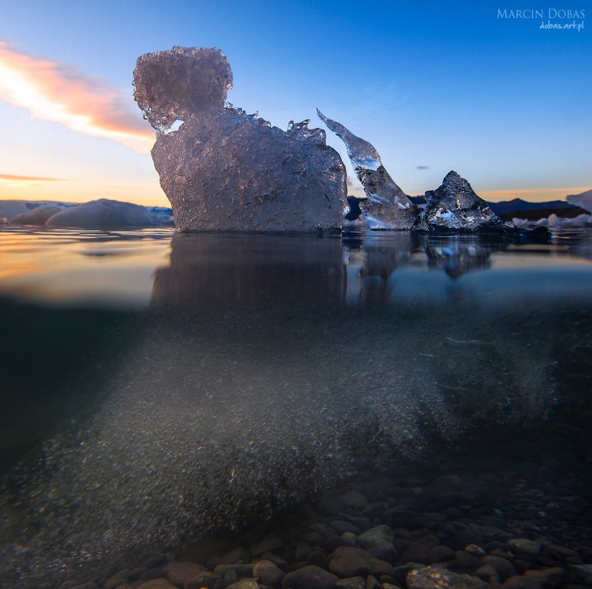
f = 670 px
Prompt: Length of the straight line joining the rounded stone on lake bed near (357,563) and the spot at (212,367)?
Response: around 14 inches

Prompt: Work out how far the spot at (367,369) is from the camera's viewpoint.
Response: around 42 inches

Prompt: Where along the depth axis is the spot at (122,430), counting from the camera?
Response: around 39 inches

